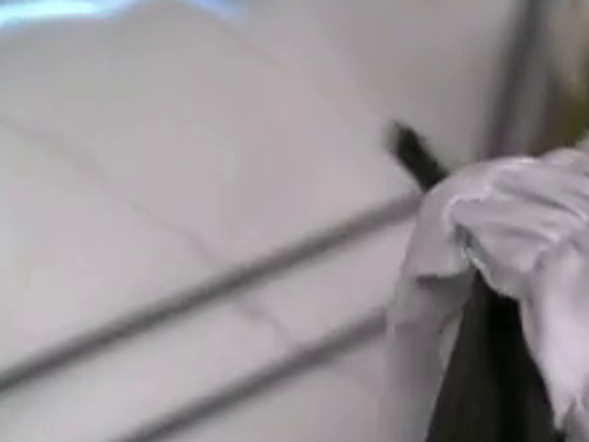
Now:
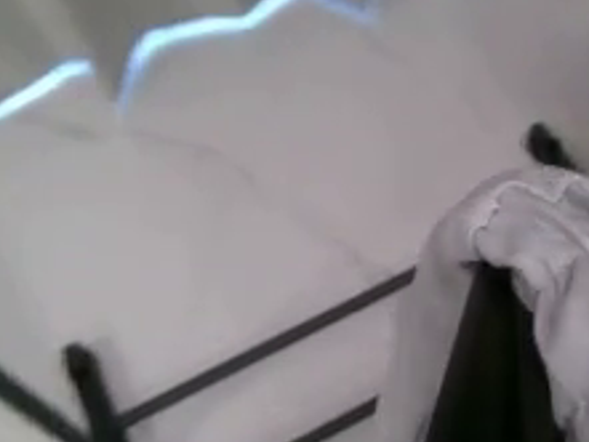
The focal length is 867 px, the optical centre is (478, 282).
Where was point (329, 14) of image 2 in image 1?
[184, 6]
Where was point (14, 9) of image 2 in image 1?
out of view
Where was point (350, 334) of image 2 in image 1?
[193, 329]
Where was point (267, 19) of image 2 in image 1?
[117, 7]
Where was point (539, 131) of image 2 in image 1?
[402, 131]
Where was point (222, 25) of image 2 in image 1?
[66, 7]
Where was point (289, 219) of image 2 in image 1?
[130, 209]
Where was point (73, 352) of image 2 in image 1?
out of view
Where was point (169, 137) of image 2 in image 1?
out of view
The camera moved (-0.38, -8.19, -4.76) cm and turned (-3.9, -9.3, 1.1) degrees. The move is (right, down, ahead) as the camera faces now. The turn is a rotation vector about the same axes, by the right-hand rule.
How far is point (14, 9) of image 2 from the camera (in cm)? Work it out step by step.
Same point in image 1: out of view, so can't triangulate
Estimated depth ~ 123.6 cm
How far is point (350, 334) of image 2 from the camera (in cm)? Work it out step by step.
Same point in image 1: (193, 329)
Lens distortion: small
Corrected for the turn = (193, 329) rotated by (3.9, 9.3, -1.1) degrees = (343, 273)
Disparity in y = 273 - 334 = -61 px
Pixels from centre = 273 - 282 = -9 px
Depth = (focal length * move down - pixels from centre * move ahead) / disparity = (867 * (-8.19) - (-9) * (-4.76)) / (-61) = (-7100.73 - 42.84) / (-61) = -7143.57 / (-61) = 117.1 cm
